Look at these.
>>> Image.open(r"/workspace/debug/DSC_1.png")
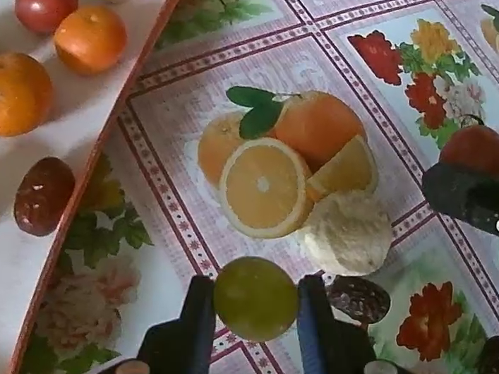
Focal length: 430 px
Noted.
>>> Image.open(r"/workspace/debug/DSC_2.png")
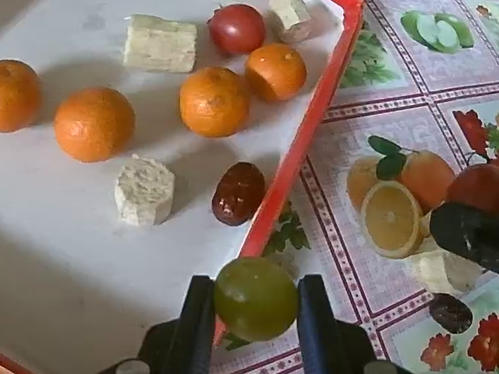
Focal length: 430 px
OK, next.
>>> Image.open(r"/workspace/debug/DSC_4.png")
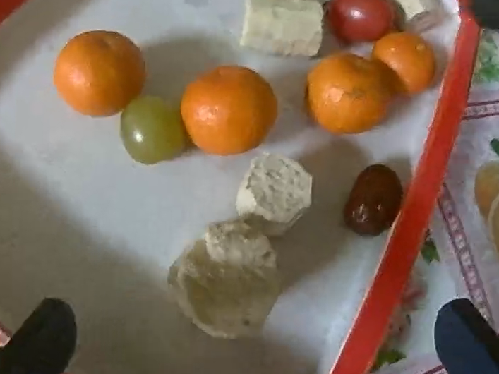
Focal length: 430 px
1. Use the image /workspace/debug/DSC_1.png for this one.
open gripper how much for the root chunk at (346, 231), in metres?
roughly 0.037 metres
